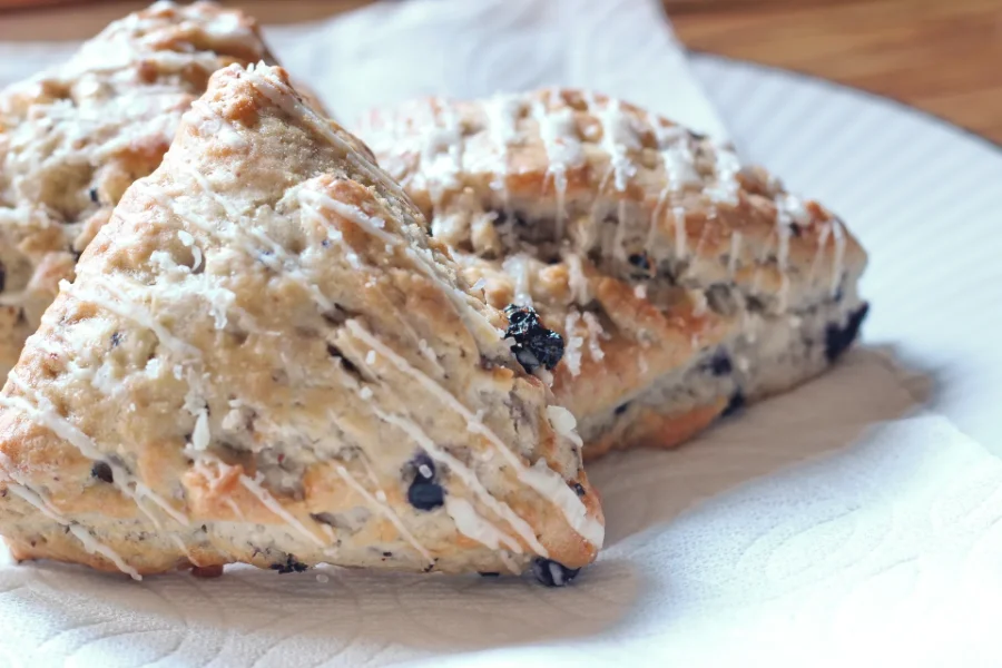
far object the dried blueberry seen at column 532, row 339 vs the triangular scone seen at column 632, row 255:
triangular scone
